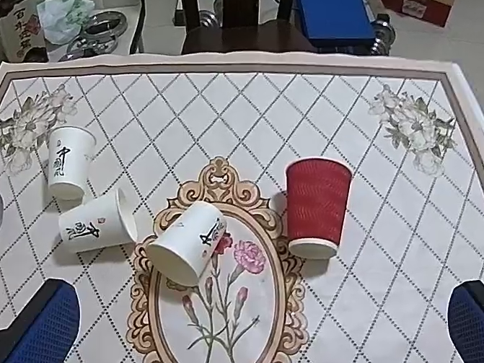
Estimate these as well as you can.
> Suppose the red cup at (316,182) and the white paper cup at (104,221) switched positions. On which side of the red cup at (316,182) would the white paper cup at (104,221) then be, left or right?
right
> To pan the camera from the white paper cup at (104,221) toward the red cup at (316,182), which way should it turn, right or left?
right
